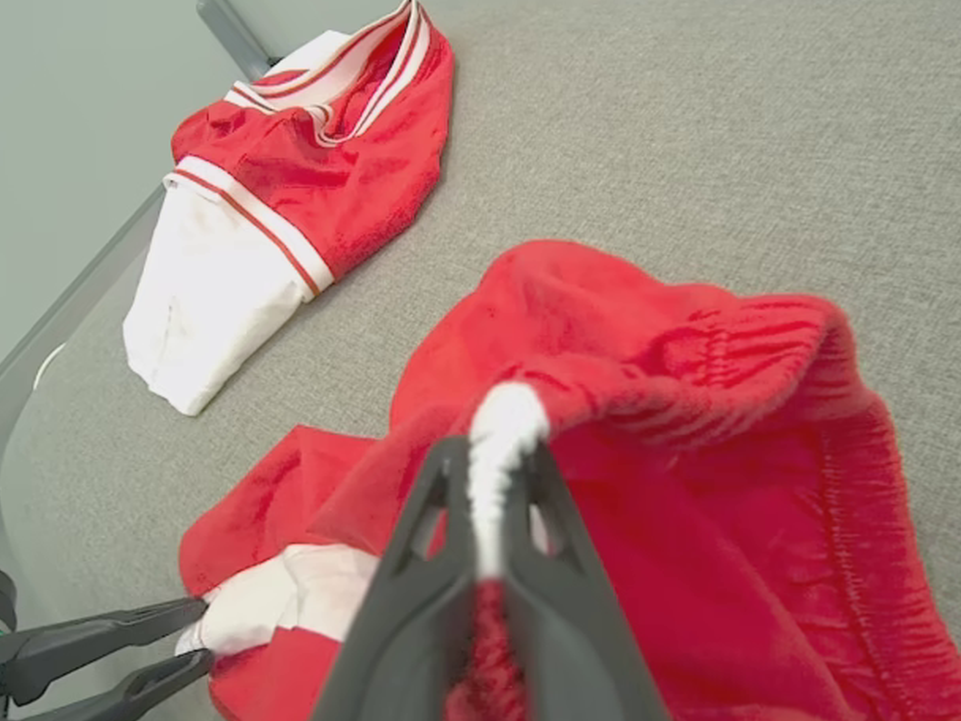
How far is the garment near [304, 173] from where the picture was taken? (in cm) Approx. 37.1 centimeters
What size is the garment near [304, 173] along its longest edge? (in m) Approx. 0.225 meters
